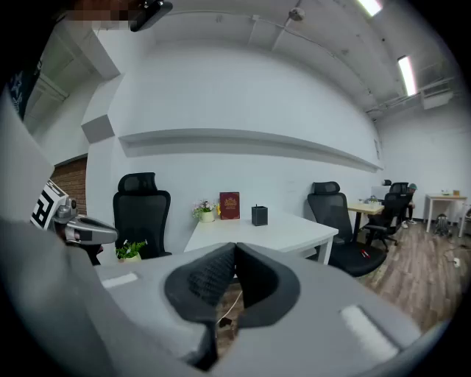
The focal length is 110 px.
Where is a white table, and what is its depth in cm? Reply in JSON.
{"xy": [287, 232], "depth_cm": 56.9}
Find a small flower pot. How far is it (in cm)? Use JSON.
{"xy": [204, 216], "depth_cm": 79.4}
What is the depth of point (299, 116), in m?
0.999
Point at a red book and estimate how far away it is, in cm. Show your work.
Position in the image: (229, 206)
Endpoints: (218, 205), (239, 205)
Size in pixels = 239 - 218 = 21 px
True size ~ 16.6 cm
Distance from the camera = focal length * true size / size in pixels = 110 * 16.6 / 21 = 87.0 cm
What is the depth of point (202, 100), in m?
0.755
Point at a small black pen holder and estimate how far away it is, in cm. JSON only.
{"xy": [259, 215], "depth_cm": 70.0}
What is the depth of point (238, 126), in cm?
83.3
